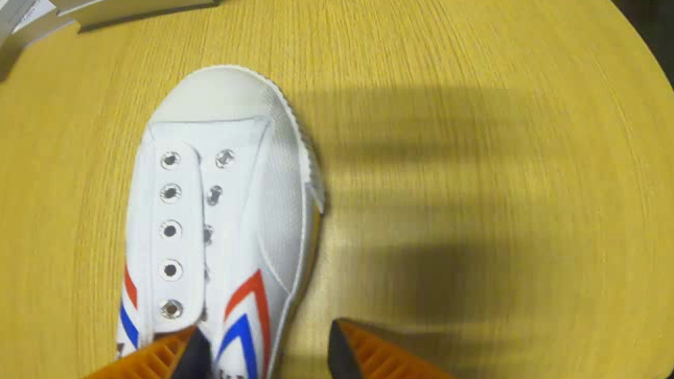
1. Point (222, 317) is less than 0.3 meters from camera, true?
Yes.
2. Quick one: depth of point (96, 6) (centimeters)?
20.9 centimeters.
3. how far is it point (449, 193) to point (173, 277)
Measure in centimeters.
14.4 centimeters.
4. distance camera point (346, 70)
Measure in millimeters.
208 millimeters.
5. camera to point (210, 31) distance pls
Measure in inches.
9.0 inches.
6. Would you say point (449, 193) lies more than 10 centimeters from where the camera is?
Yes.
